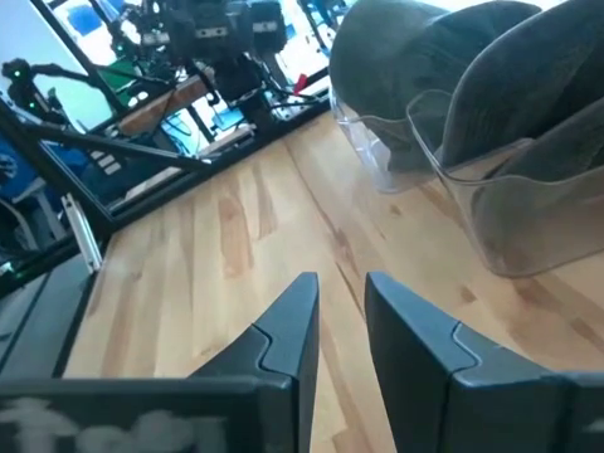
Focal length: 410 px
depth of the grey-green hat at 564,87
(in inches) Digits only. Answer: 9.7
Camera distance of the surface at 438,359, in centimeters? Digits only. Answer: 6.4
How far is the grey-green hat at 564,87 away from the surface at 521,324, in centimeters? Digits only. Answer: 16.1
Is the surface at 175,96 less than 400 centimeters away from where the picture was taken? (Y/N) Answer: Y.
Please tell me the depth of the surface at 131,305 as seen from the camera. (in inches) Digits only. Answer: 22.1
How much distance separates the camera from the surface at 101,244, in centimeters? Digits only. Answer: 77.2
